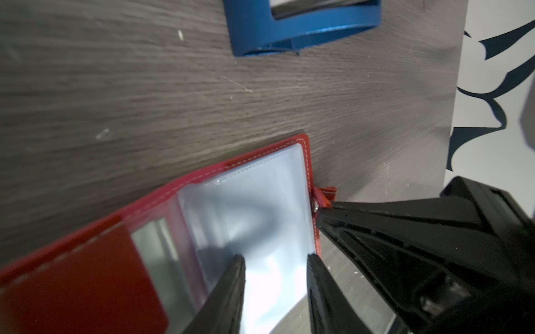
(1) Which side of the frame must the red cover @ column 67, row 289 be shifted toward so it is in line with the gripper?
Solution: right
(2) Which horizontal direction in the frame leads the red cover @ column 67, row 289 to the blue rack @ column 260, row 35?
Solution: right
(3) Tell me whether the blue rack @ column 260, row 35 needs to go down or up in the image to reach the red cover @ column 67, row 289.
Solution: down
